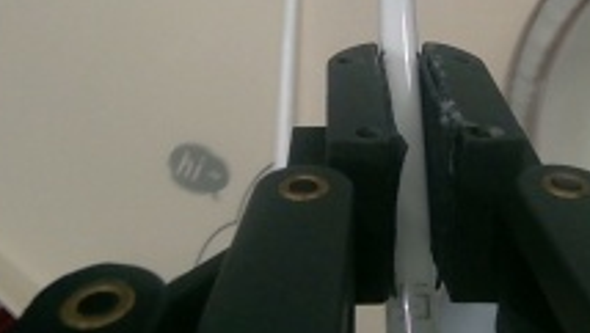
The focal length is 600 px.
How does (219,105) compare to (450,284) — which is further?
(219,105)

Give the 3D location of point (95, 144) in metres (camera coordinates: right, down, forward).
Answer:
(-0.089, -0.011, 0.283)

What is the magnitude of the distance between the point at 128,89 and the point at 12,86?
78 millimetres

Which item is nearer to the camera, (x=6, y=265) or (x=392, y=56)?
(x=392, y=56)

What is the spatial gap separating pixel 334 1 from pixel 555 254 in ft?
0.652

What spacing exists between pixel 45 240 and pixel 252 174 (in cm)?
10.5

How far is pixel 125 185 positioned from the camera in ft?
0.876

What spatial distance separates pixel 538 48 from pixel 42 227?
0.732 ft

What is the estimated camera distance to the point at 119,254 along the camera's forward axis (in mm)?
258

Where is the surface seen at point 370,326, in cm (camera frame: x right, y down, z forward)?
(2.5, 5.2, 19.9)

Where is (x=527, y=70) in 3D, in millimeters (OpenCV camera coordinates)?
(72, -30, 176)

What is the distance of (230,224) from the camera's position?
0.237 metres

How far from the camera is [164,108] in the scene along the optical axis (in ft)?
0.886

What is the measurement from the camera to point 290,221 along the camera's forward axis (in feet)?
0.233

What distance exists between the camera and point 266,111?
24.4 cm

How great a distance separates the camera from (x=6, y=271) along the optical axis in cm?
28.0

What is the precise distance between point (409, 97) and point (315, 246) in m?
0.044

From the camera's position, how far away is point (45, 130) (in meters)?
0.301

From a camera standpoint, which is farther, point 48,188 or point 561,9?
point 48,188

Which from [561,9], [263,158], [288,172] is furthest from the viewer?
[263,158]

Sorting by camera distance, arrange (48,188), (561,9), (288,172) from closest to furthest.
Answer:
1. (288,172)
2. (561,9)
3. (48,188)

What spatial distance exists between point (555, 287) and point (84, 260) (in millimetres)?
235

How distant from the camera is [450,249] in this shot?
0.277 feet
